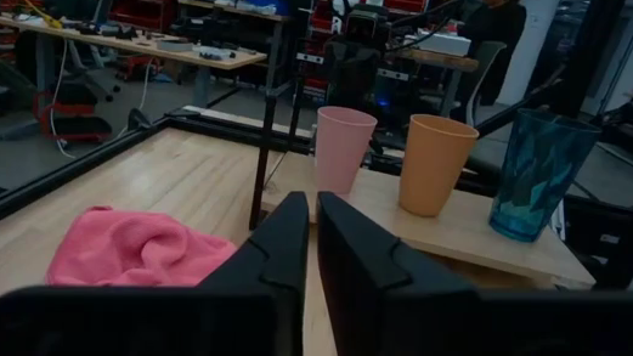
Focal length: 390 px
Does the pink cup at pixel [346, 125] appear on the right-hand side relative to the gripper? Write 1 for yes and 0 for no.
1
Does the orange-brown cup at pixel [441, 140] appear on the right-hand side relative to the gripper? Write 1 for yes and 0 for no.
1
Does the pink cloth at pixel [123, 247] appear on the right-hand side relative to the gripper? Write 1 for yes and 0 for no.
0
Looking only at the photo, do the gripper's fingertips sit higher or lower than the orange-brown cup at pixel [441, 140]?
The gripper's fingertips are lower in the photo.
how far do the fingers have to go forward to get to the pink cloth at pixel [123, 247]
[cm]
About 24.4 cm along the axis.
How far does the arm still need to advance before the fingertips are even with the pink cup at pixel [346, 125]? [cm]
The pink cup at pixel [346, 125] is 38.9 cm ahead.
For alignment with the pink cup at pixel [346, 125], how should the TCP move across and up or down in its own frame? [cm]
The alignment correction needed for the pink cup at pixel [346, 125] in the end effector's frame is 7.3 cm right and 9.3 cm down.
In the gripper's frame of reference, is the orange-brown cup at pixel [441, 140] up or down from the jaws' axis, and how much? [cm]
The up/down move of the end effector in its own frame that lines it up with the orange-brown cup at pixel [441, 140] is 10.1 cm down.
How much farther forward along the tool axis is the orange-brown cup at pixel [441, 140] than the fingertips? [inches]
Approx. 14.1 in.
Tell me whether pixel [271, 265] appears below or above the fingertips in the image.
In the image, pixel [271, 265] is below the fingertips.
